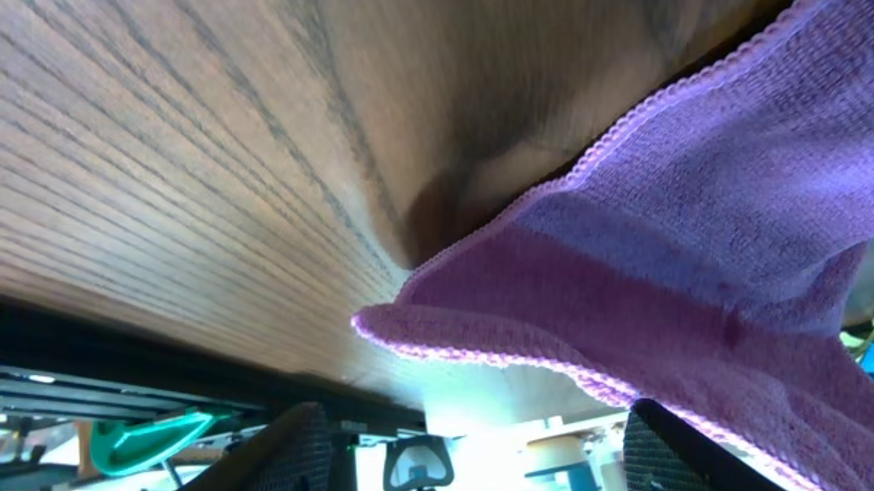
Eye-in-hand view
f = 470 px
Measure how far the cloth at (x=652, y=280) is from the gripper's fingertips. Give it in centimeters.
10.6 centimeters.

